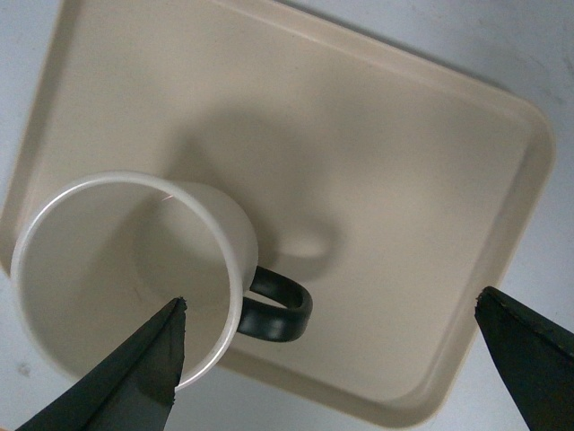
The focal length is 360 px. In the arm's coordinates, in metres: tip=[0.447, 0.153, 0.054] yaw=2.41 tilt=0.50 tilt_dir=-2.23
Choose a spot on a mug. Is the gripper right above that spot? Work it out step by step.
Mug: at (124, 241)
Going straight down, the gripper lands at: (306, 250)
Gap right in the image ≈ -0.115 m
Gap up in the image ≈ 0.004 m
Image right, in the arm's axes = (cos(yaw), sin(yaw)) = (cos(2.41), sin(2.41)) = (-0.744, 0.668)
Image up, in the arm's axes = (-sin(yaw), cos(yaw)) = (-0.668, -0.744)
Move = gap right × image right + gap up × image up = -0.115 × (-0.744, 0.668) + 0.004 × (-0.668, -0.744) = (0.083, -0.080) m
Goal = tip + move = (0.447, 0.153) + (0.083, -0.080) = (0.530, 0.073) m
Distance to move = √(0.083² + (-0.080)²) = 0.115 m
Lined up (within 0.02 m)? 0.115 ≥ 0.02, so no
